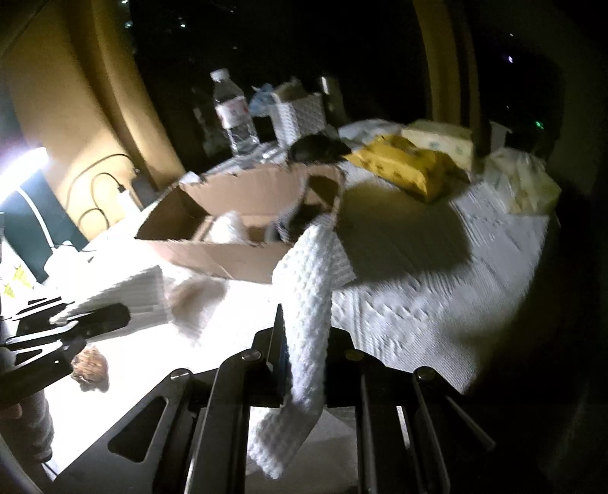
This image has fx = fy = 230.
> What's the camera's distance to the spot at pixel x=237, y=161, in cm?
About 47.3 cm.
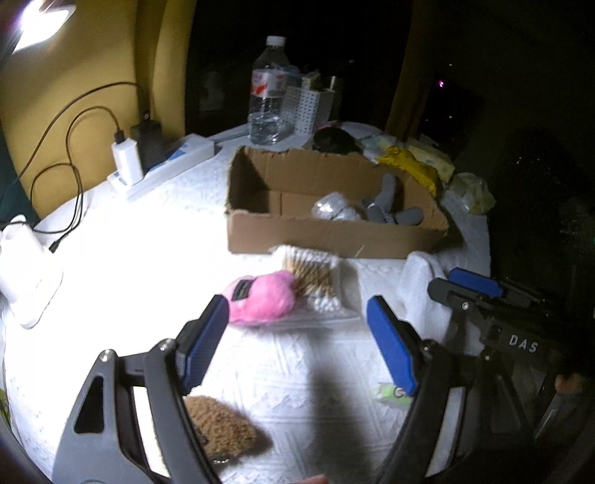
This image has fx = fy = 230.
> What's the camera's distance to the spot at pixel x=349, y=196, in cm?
About 34.0 cm.
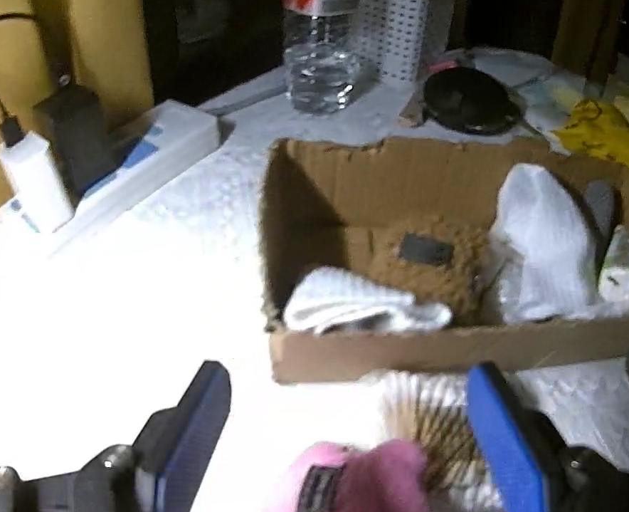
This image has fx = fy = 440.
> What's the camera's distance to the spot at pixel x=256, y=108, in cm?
About 41.6 cm.
